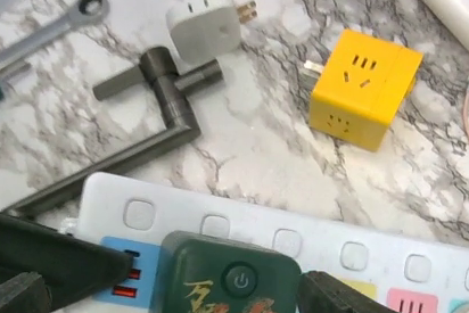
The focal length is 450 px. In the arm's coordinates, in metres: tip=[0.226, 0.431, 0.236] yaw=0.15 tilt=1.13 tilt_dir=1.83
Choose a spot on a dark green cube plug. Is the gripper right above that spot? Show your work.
Dark green cube plug: at (224, 295)
Going straight down, the gripper lands at: (192, 290)
Offset right in the image: about 0.012 m
Offset up in the image: about -0.002 m
Image right, in the arm's axes = (cos(yaw), sin(yaw)) = (cos(0.15), sin(0.15)) = (0.989, 0.149)
Image up, in the arm's axes = (-sin(yaw), cos(yaw)) = (-0.149, 0.989)
Move = offset right * image right + offset up * image up = 0.012 * (0.989, 0.149) + (-0.002) * (-0.149, 0.989) = (0.012, 0.000) m
Goal = tip + move = (0.226, 0.431) + (0.012, 0.000) = (0.238, 0.431) m
Distance to move = sqrt(0.012^2 + 0.000^2) = 0.012 m
Lined up (within 0.02 m)? 0.012 < 0.02, so yes
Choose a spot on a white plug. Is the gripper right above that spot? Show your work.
White plug: at (204, 24)
Going straight down, the gripper lands at: (192, 290)
Offset right in the image: about -0.018 m, ignoring height (the point only appears right of the landing spot because of the viewpoint)
Offset up in the image: about 0.225 m
Image right, in the arm's axes = (cos(yaw), sin(yaw)) = (cos(0.15), sin(0.15)) = (0.989, 0.149)
Image up, in the arm's axes = (-sin(yaw), cos(yaw)) = (-0.149, 0.989)
Move = offset right * image right + offset up * image up = -0.018 * (0.989, 0.149) + 0.225 * (-0.149, 0.989) = (-0.051, 0.220) m
Goal = tip + move = (0.226, 0.431) + (-0.051, 0.220) = (0.175, 0.651) m
Distance to move = sqrt((-0.051)^2 + 0.220^2) = 0.226 m
Lined up (within 0.02 m)? 0.226 >= 0.02, so no
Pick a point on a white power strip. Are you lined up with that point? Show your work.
White power strip: at (427, 280)
Going straight down, the gripper lands at: (192, 290)
Offset right in the image: about 0.119 m
Offset up in the image: about 0.012 m
Image right, in the arm's axes = (cos(yaw), sin(yaw)) = (cos(0.15), sin(0.15)) = (0.989, 0.149)
Image up, in the arm's axes = (-sin(yaw), cos(yaw)) = (-0.149, 0.989)
Move = offset right * image right + offset up * image up = 0.119 * (0.989, 0.149) + 0.012 * (-0.149, 0.989) = (0.116, 0.030) m
Goal = tip + move = (0.226, 0.431) + (0.116, 0.030) = (0.342, 0.461) m
Distance to move = sqrt(0.116^2 + 0.030^2) = 0.120 m
Lined up (within 0.02 m)? 0.120 >= 0.02, so no
